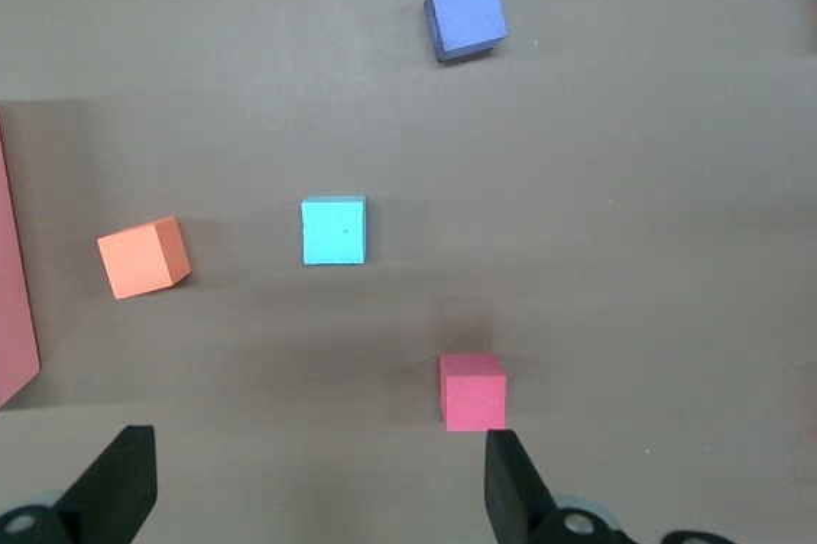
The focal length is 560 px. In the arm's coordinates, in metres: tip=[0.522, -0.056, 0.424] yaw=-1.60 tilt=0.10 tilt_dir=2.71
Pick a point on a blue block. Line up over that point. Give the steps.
Blue block: at (333, 230)
Spot straight below the gripper: (363, 225)
Offset right in the picture ~ -0.028 m
Offset up in the picture ~ -0.004 m
Picture right, in the arm's axes = (cos(yaw), sin(yaw)) = (cos(-1.60), sin(-1.60)) = (-0.029, -1.000)
Picture up, in the arm's axes = (-sin(yaw), cos(yaw)) = (1.000, -0.029)
Move = offset right * picture right + offset up * picture up = -0.028 * (-0.029, -1.000) + (-0.004) * (1.000, -0.029) = (-0.003, 0.028) m
Goal = tip + move = (0.522, -0.056) + (-0.003, 0.028) = (0.519, -0.028) m
Length of the move = sqrt((-0.003)**2 + 0.028**2) = 0.028 m
Lined up before the move (within 0.02 m)? 0.028 >= 0.02, so no
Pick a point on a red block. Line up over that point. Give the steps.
Red block: at (473, 394)
Spot straight below the gripper: (363, 225)
Offset right in the picture ~ 0.107 m
Offset up in the picture ~ -0.170 m
Picture right, in the arm's axes = (cos(yaw), sin(yaw)) = (cos(-1.60), sin(-1.60)) = (-0.029, -1.000)
Picture up, in the arm's axes = (-sin(yaw), cos(yaw)) = (1.000, -0.029)
Move = offset right * picture right + offset up * picture up = 0.107 * (-0.029, -1.000) + (-0.170) * (1.000, -0.029) = (-0.173, -0.102) m
Goal = tip + move = (0.522, -0.056) + (-0.173, -0.102) = (0.349, -0.158) m
Length of the move = sqrt((-0.173)**2 + (-0.102)**2) = 0.201 m
Lined up before the move (within 0.02 m)? 0.201 >= 0.02, so no
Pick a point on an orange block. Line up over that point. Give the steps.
Orange block: at (142, 258)
Spot straight below the gripper: (363, 225)
Offset right in the picture ~ -0.212 m
Offset up in the picture ~ -0.029 m
Picture right, in the arm's axes = (cos(yaw), sin(yaw)) = (cos(-1.60), sin(-1.60)) = (-0.029, -1.000)
Picture up, in the arm's axes = (-sin(yaw), cos(yaw)) = (1.000, -0.029)
Move = offset right * picture right + offset up * picture up = -0.212 * (-0.029, -1.000) + (-0.029) * (1.000, -0.029) = (-0.023, 0.213) m
Goal = tip + move = (0.522, -0.056) + (-0.023, 0.213) = (0.499, 0.157) m
Length of the move = sqrt((-0.023)**2 + 0.213**2) = 0.214 m
Lined up before the move (within 0.02 m)? 0.214 >= 0.02, so no
